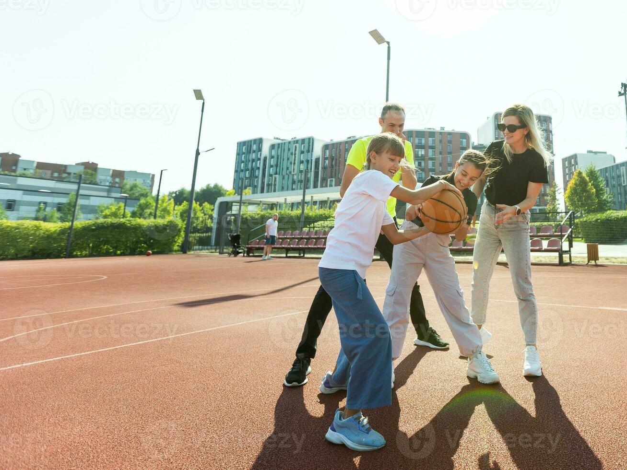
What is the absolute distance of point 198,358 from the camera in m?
3.35

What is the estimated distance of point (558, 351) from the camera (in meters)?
3.37

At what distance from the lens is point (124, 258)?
19.6 metres

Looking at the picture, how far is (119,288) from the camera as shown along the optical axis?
8.05 metres

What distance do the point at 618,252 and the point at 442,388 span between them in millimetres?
20285

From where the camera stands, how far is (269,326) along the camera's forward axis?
4.50 metres

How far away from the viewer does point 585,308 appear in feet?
17.6

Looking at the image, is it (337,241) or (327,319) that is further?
(327,319)

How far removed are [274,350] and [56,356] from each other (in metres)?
2.03

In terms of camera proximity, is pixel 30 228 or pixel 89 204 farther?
pixel 89 204

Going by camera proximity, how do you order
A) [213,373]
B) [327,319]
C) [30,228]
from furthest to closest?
[30,228] → [327,319] → [213,373]

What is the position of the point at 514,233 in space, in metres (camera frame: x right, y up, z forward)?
(1.67, 0.01, 3.04)

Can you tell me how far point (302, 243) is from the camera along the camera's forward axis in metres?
22.1

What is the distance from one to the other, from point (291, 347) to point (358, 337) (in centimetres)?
186

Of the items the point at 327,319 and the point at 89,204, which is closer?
the point at 327,319

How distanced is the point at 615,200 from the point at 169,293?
20793mm

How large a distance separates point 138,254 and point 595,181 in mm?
35629

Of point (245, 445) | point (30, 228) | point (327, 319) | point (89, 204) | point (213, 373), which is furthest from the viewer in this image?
point (89, 204)

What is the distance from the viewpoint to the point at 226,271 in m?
11.9

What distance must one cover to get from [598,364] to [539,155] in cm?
179

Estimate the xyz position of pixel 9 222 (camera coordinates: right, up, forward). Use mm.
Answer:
(-17383, 697, 21481)

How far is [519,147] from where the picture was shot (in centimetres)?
313

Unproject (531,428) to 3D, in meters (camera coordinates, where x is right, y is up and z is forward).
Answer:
(1.20, -1.07, 2.00)
